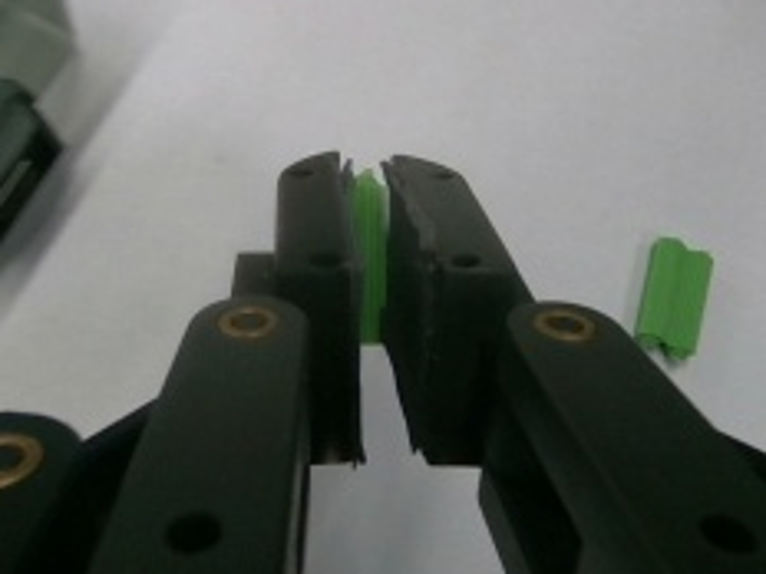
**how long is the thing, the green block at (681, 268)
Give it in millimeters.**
Around 25 millimetres long.

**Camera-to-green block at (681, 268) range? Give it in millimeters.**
About 159 millimetres from the camera.

